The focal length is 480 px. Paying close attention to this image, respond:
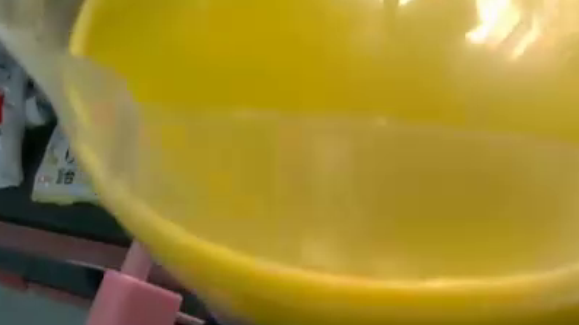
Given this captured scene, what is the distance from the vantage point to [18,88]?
0.577 m

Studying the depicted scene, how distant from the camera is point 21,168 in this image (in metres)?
0.564

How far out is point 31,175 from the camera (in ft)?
1.819

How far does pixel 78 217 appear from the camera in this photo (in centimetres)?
48.7

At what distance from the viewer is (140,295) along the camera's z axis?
159mm

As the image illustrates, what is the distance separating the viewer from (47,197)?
0.505 metres

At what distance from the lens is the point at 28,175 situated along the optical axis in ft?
1.824

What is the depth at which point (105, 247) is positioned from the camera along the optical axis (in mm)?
464

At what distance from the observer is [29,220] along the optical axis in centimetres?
51.9
